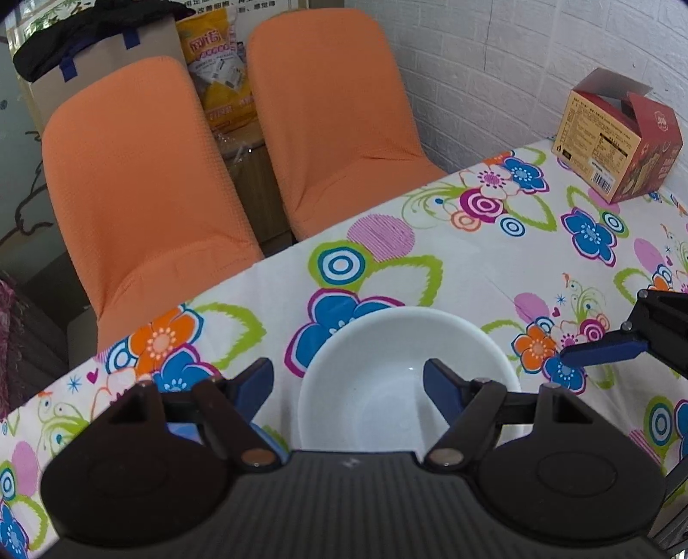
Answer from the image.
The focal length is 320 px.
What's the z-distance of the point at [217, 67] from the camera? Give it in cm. 68.3
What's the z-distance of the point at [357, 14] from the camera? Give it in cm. 53.5
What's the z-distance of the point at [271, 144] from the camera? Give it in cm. 58.7
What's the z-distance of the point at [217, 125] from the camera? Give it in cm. 77.8
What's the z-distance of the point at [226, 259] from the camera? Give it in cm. 56.8
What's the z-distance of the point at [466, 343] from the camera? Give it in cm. 17.2
